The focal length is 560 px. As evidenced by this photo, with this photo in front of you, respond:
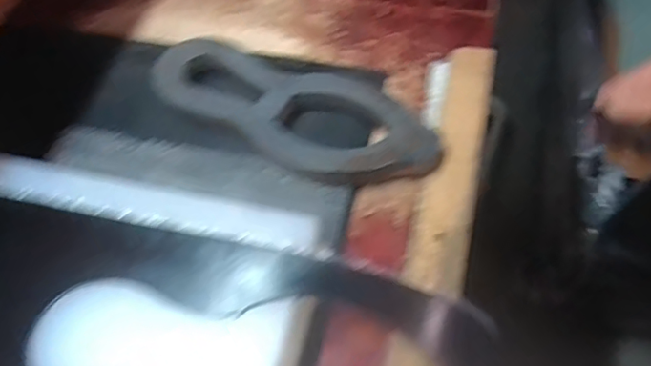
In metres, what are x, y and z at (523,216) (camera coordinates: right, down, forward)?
(0.432, 0.074, 1.219)

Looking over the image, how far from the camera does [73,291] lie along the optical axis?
0.349 meters

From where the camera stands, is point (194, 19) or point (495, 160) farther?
point (495, 160)

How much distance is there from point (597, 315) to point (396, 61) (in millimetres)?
939

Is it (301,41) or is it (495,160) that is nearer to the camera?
(301,41)

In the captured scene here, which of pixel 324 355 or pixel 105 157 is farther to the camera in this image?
pixel 105 157

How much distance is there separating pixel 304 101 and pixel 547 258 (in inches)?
35.97

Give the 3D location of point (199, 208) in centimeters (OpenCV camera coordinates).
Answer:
(-8.7, 1.7, 38.7)

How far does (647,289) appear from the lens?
45.37 inches

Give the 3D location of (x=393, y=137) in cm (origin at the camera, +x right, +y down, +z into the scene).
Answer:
(5.2, -3.5, 42.8)

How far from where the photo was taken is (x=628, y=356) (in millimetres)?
1182

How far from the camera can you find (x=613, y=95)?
365 millimetres

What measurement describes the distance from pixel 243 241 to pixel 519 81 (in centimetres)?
148.9

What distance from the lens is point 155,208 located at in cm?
38.8

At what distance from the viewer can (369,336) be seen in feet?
1.240

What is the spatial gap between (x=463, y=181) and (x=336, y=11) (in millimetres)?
228

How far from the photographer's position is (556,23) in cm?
155.4

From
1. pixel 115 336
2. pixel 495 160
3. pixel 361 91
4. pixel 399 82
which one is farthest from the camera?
pixel 495 160

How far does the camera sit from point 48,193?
0.397 metres

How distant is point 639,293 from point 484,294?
12.16 inches

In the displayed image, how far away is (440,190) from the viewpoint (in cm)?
41.8

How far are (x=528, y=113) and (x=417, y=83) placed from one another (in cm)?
121.0

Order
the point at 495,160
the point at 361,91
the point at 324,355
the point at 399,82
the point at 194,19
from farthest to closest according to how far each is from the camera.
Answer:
the point at 495,160 → the point at 194,19 → the point at 399,82 → the point at 361,91 → the point at 324,355
